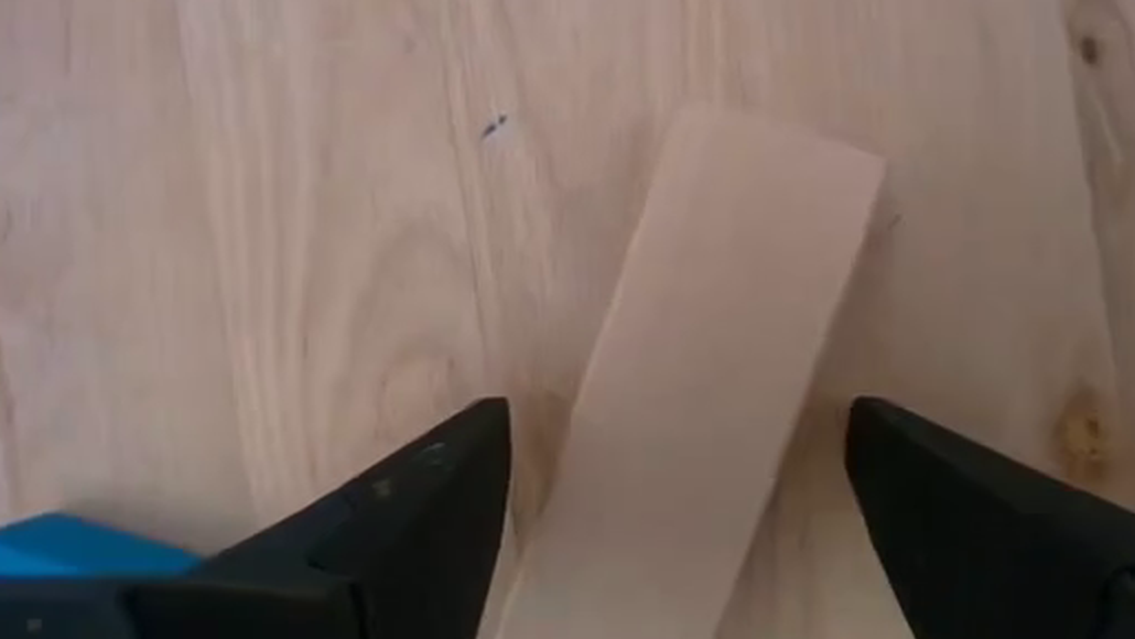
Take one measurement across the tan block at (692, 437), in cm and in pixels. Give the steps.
Physical span: about 3.0 cm
Endpoints: (579, 397), (776, 467)
Span in pixels = sqrt((776 - 579)^2 + (467 - 397)^2) = 209 px
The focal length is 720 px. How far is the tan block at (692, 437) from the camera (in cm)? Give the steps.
Distance = focal length * physical span / span in pixels = 720 * 3.0 / 209 = 10.3 cm
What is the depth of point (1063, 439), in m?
0.095
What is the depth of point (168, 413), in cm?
11.7
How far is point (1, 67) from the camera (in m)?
0.120
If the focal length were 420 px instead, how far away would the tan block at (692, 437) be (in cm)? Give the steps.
Distance = focal length * physical span / span in pixels = 420 * 3.0 / 209 = 6.0 cm
